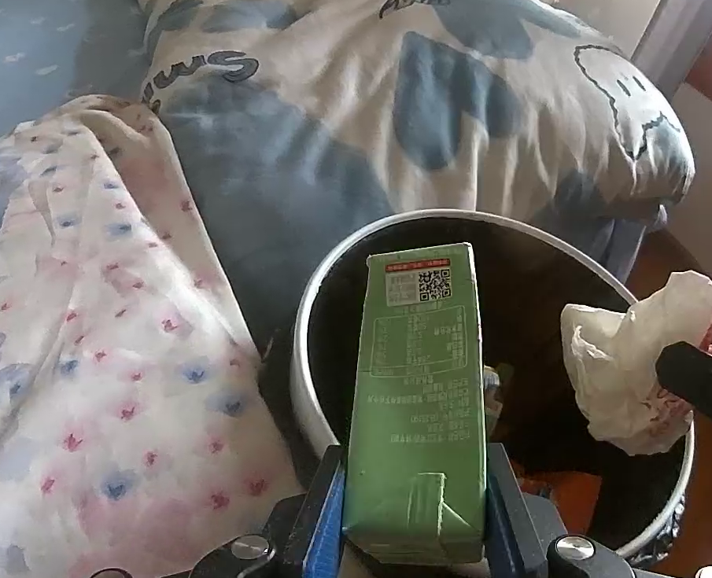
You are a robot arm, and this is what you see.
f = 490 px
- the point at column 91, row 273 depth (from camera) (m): 0.221
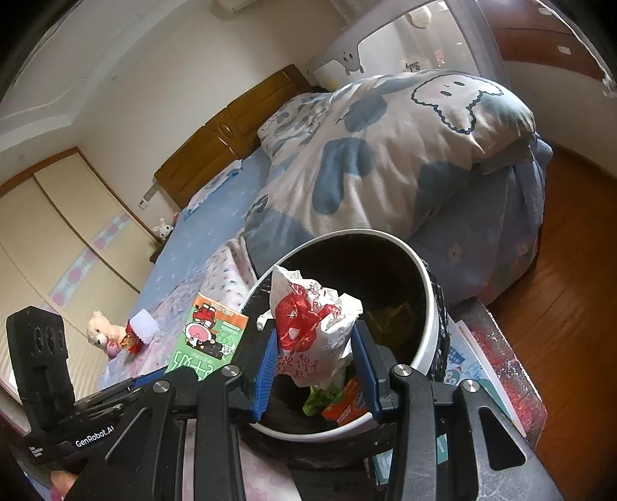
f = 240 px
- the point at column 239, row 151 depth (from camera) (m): 2.012
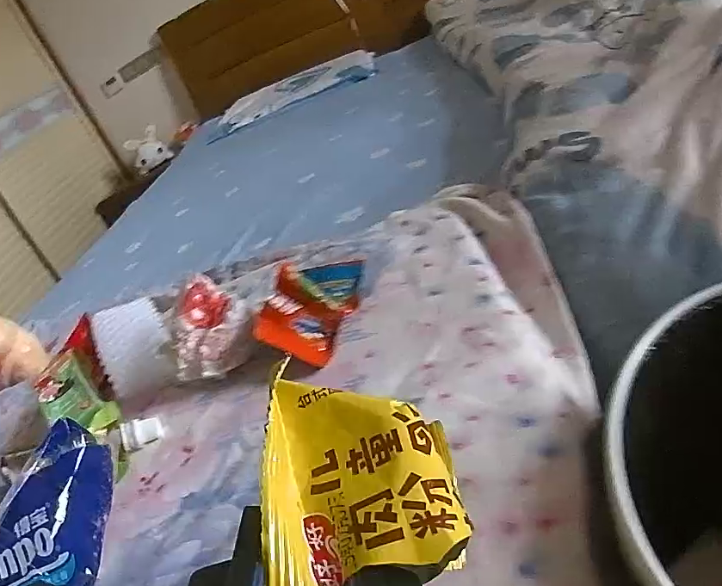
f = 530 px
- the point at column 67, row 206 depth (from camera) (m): 2.142
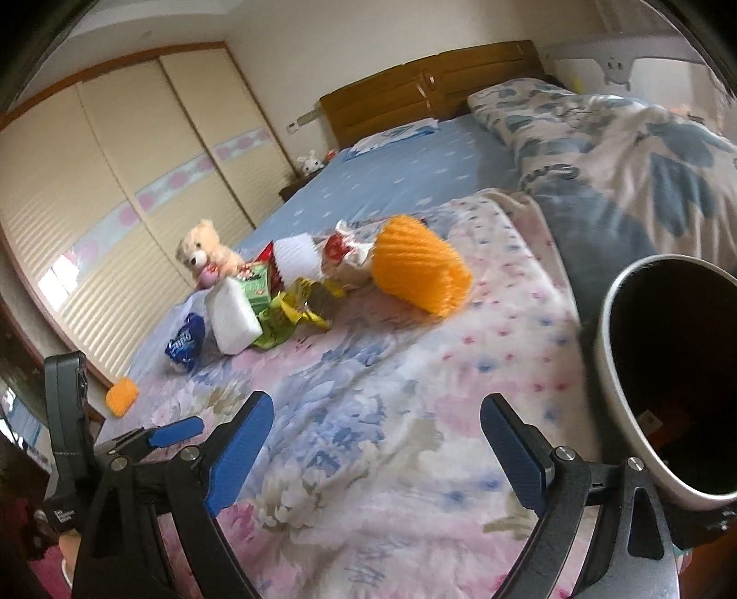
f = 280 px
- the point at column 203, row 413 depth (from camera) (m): 0.269
